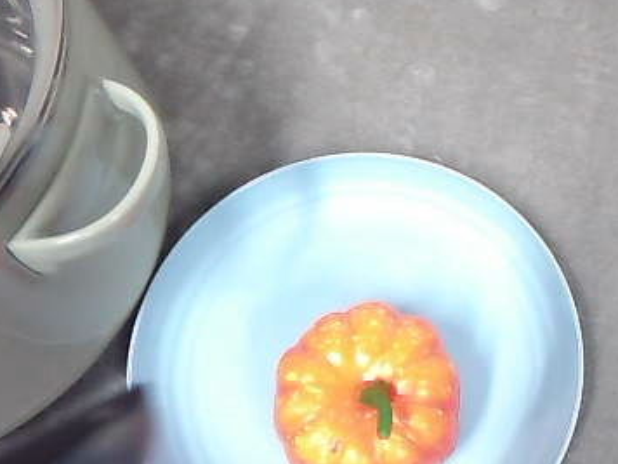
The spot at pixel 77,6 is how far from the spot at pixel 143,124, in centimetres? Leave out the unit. 5.7
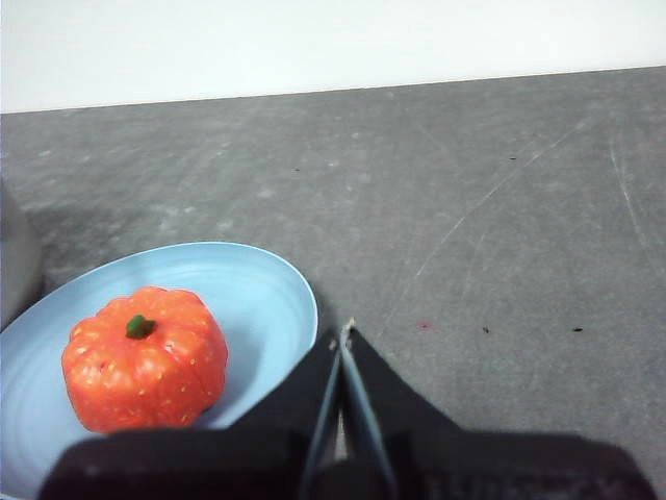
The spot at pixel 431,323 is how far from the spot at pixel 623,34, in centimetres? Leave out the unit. 59.9
